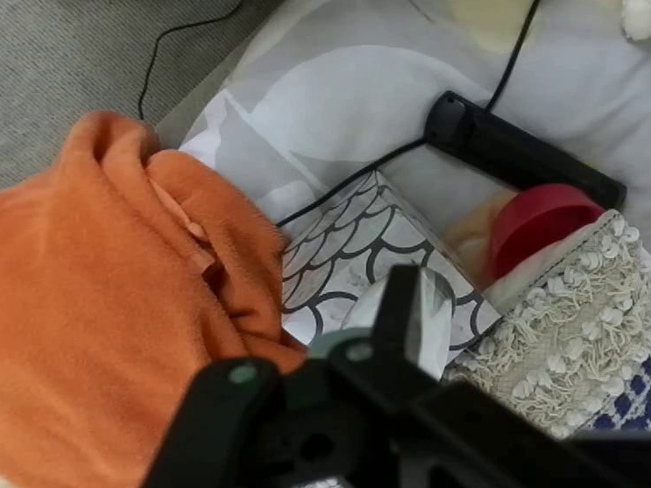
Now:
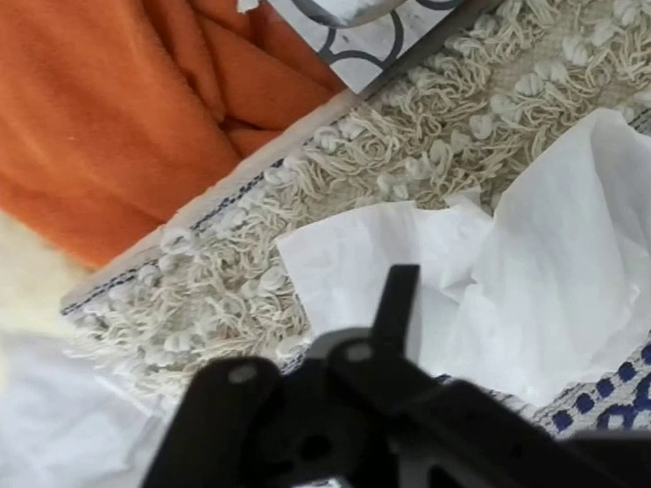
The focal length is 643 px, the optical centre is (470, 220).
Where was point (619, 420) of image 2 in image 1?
out of view
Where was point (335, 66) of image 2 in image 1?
hidden
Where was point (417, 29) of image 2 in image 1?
hidden
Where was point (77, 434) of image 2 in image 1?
out of view
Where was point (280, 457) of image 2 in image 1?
on the gripper
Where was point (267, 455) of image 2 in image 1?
on the gripper
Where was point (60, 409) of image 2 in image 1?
out of view
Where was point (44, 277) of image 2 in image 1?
out of view
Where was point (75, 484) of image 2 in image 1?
out of view
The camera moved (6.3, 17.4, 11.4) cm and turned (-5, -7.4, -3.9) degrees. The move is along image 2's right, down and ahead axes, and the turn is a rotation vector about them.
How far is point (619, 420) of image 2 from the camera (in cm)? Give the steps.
In image 1: out of view, so can't triangulate
Estimated depth: about 50.2 cm
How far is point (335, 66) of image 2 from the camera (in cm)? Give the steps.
In image 1: hidden, so can't triangulate
Estimated depth: about 36.7 cm
